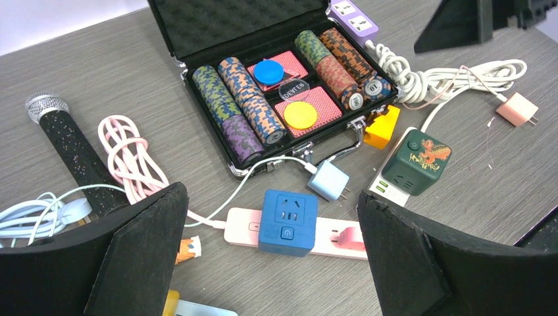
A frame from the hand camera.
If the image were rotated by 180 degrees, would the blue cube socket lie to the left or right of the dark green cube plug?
Right
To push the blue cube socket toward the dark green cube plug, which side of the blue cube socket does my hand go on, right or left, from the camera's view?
Left
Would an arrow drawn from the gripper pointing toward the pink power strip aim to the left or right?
Right
